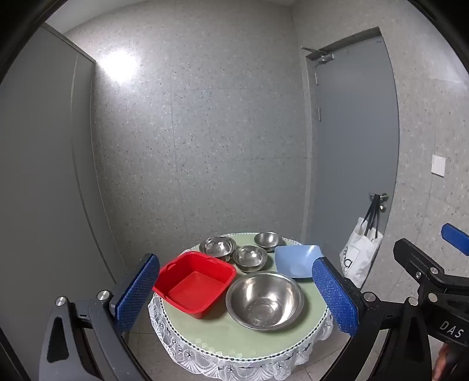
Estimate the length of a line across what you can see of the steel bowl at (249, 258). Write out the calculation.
True size ≈ 18.3 cm
Edges: (234, 262), (267, 254)
Apparent size = √((267 − 234)² + (262 − 254)²) = 34 px
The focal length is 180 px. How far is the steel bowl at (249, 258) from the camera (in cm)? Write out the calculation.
Distance = focal length × true size ÷ apparent size = 180 × 18.3 ÷ 34 = 96.9 cm
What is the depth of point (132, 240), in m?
1.74
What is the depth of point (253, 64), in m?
1.50
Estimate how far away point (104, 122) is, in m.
1.32
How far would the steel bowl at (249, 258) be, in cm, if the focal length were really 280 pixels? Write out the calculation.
Distance = focal length × true size ÷ apparent size = 280 × 18.3 ÷ 34 = 150.7 cm
